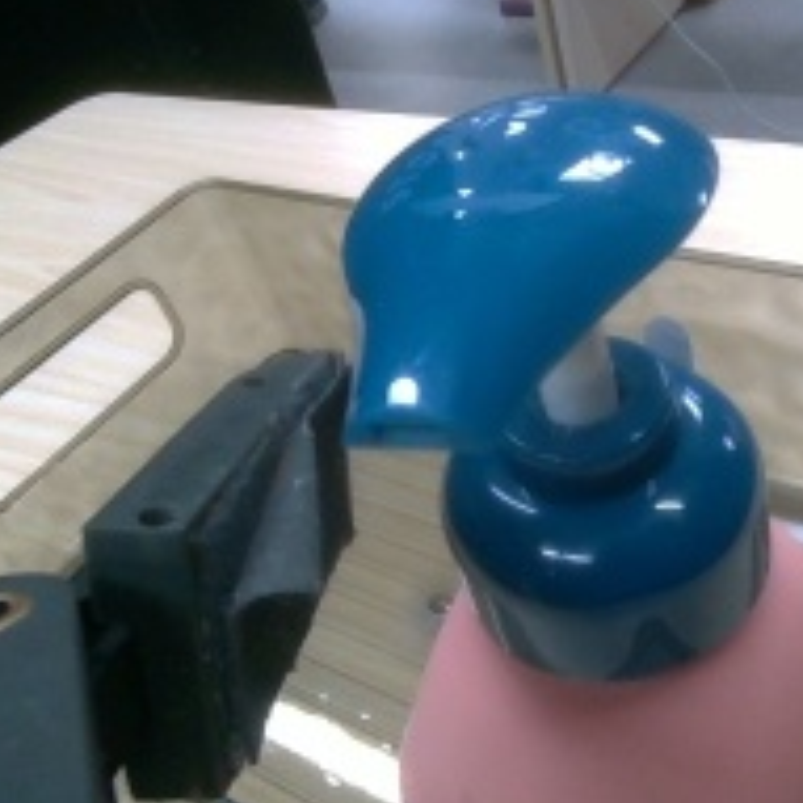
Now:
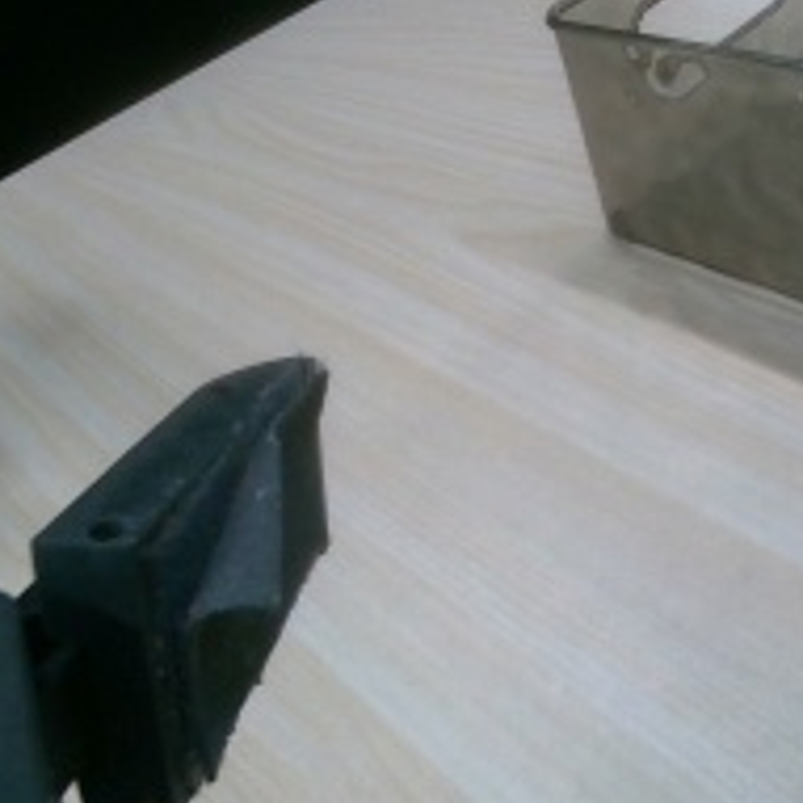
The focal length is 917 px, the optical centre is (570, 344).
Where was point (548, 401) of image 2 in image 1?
out of view
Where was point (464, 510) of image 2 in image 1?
out of view
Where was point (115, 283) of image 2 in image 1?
out of view
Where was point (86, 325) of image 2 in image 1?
out of view
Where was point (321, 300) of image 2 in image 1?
out of view
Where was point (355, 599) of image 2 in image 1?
out of view
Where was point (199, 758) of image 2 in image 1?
on the gripper
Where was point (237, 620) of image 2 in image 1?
on the gripper
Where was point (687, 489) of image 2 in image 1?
out of view
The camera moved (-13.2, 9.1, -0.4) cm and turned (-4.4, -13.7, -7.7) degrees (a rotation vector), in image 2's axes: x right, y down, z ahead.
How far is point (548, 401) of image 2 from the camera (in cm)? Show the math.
In image 1: out of view, so can't triangulate
Depth ≈ 25.7 cm
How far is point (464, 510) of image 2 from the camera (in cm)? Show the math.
In image 1: out of view, so can't triangulate
Depth ≈ 23.4 cm
